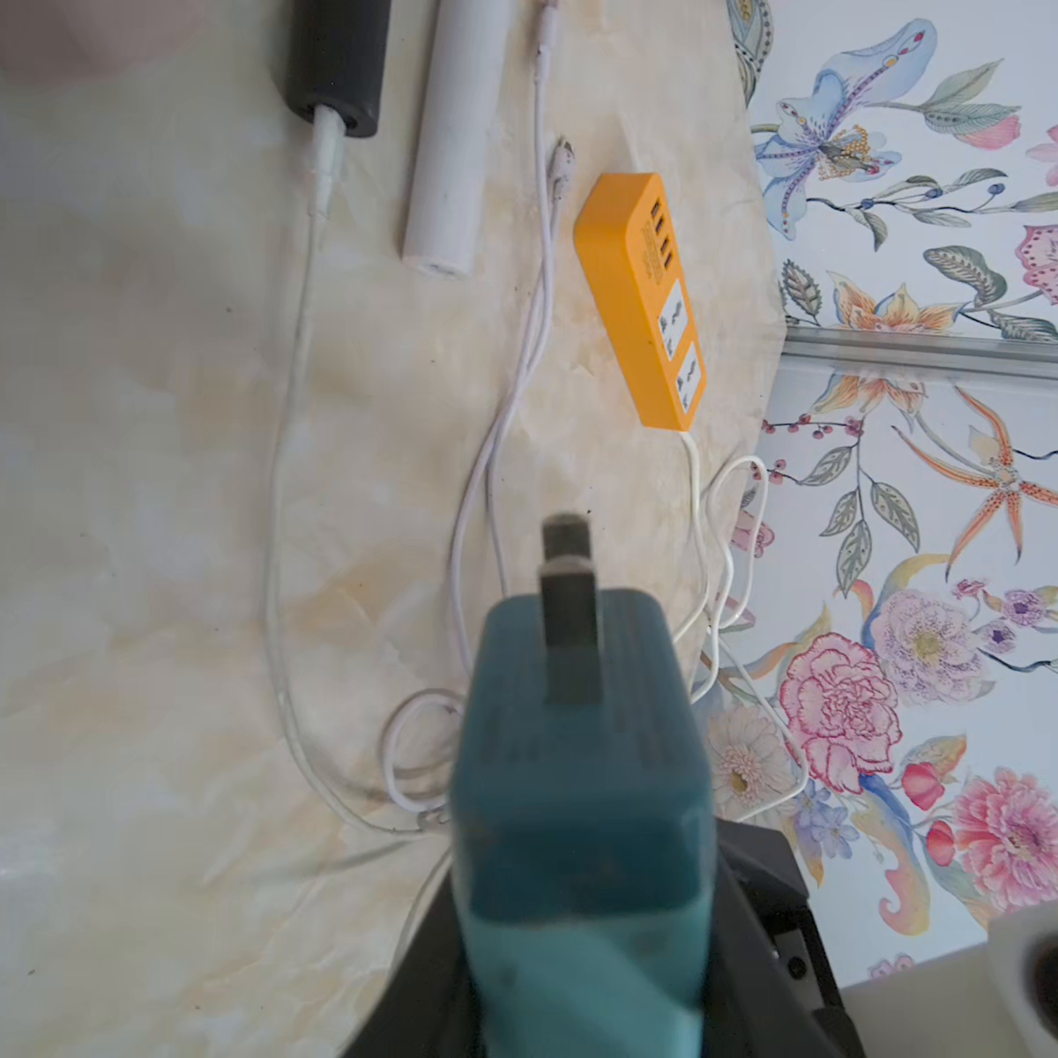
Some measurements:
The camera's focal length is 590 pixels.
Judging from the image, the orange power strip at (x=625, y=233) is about 0.15 metres long.
